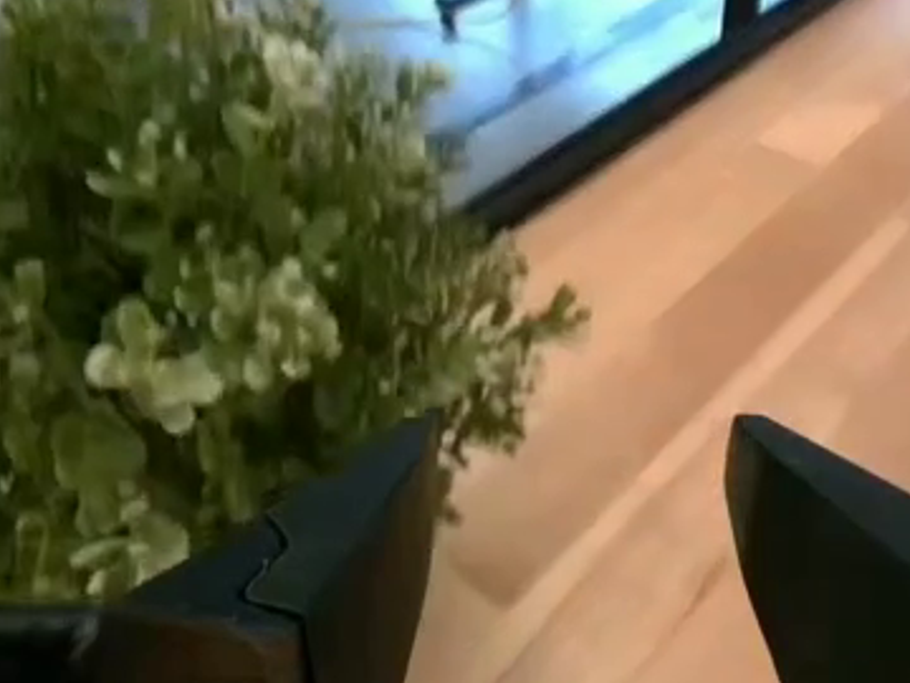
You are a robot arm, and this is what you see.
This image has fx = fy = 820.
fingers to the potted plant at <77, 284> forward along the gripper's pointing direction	2.4 inches
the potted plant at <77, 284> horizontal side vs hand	left
